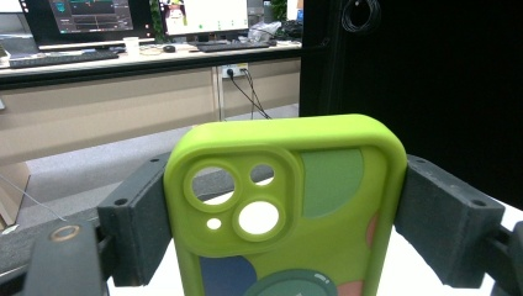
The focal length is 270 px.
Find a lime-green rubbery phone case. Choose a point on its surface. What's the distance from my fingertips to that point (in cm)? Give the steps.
Where the fingertips would meet: pixel (283, 166), depth: about 11.4 cm
Lime-green rubbery phone case: pixel (288, 237), depth: about 8.1 cm
Ahead = object depth - fingertip depth = 8.1 - 11.4 = -3.3 cm
Right of the fingertips: about -0.1 cm
Down from the fingertips: about 2.0 cm
Total distance = sqrt(ahead^2 + right^2 + down^2) = sqrt((-3.3)^2 + (-0.1)^2 + 2.0^2) = 3.9 cm
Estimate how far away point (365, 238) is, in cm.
8.9
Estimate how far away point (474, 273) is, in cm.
6.7
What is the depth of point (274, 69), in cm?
179.4
